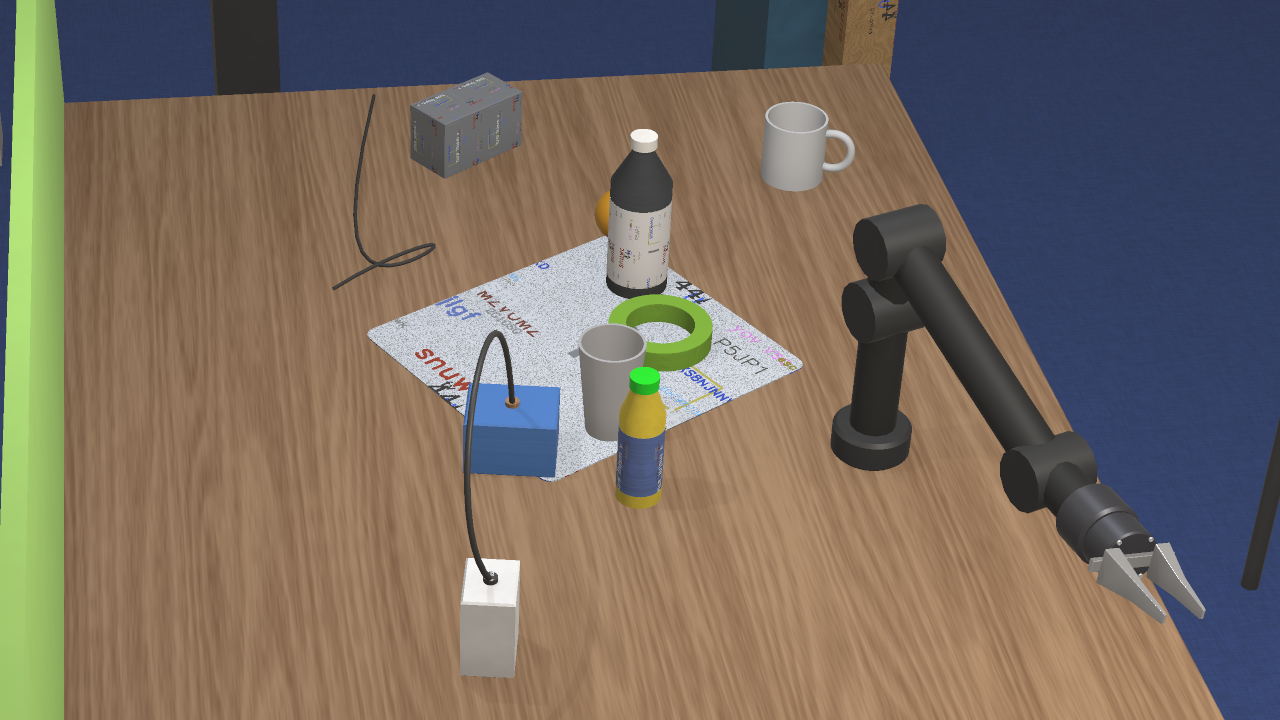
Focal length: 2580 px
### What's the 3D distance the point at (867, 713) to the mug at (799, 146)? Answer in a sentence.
Between the point at (867, 713) and the mug at (799, 146), the distance is 92cm.

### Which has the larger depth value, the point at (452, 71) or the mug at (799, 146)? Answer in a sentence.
Seen from the camera, of the point at (452, 71) and the mug at (799, 146) the further one is the point at (452, 71).

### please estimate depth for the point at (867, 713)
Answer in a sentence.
The camera is separated from the point at (867, 713) by 238cm.

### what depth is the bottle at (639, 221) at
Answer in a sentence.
The distance between the lens and the bottle at (639, 221) is 286cm.

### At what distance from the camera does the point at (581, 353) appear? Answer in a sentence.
The depth of the point at (581, 353) is 264cm.

